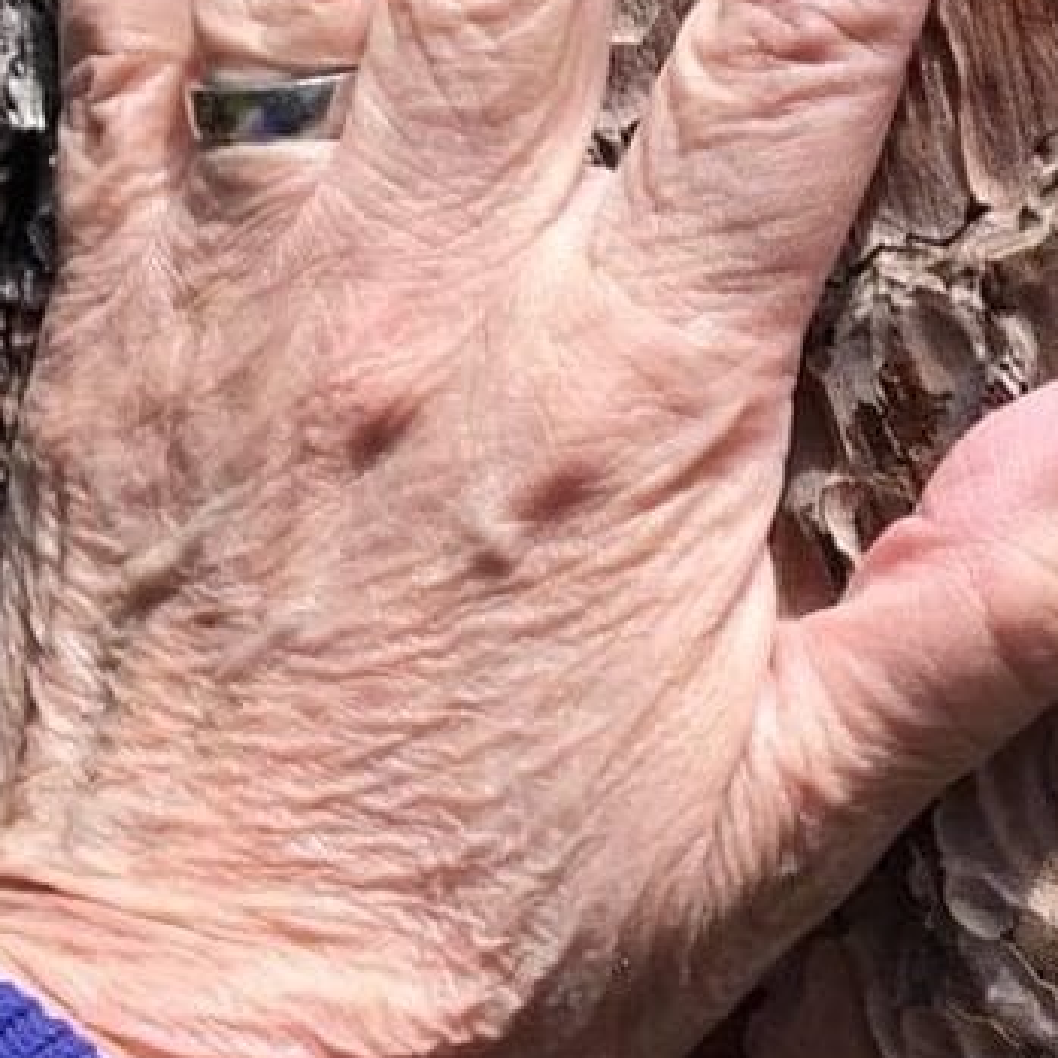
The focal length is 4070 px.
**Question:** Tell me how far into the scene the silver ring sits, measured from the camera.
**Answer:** 479 mm.

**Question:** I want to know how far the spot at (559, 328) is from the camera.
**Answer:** 462 mm.

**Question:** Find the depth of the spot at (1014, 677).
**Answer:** 457 mm.

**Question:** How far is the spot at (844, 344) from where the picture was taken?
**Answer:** 480 mm.

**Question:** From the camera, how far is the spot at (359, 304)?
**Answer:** 467 mm.

